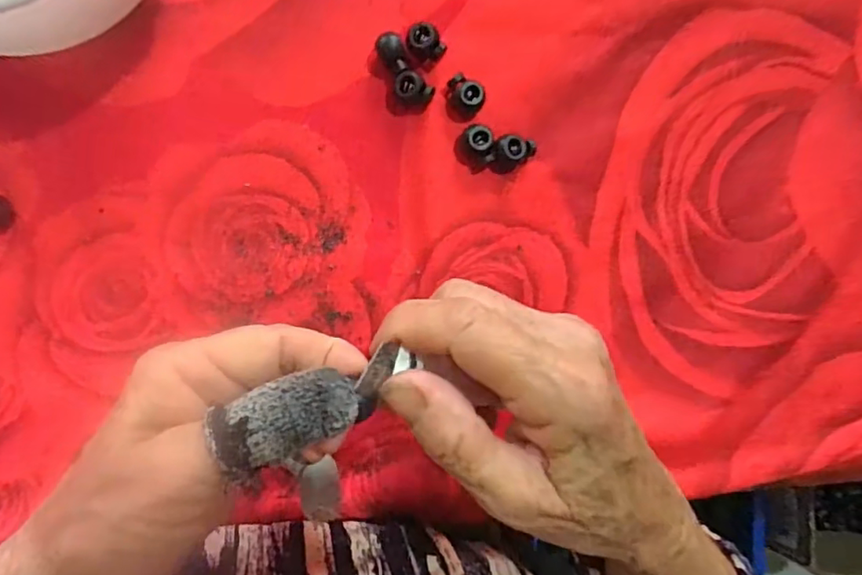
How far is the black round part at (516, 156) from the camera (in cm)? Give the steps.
Edges: (492, 153), (535, 153)
Actual span ≈ 2.1 cm
Apparent span = 535 - 492 = 43 px
Focal length ≈ 580 px
Distance from the camera = focal length * actual span / apparent span = 580 * 2.1 / 43 = 28.3 cm
